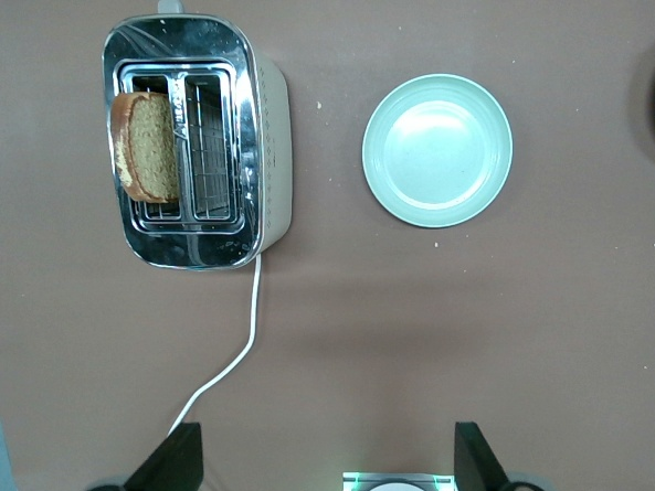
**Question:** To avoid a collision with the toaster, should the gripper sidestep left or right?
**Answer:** right

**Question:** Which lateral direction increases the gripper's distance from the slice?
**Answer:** right

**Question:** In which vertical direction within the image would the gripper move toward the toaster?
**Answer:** up

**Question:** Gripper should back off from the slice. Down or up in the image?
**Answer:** down

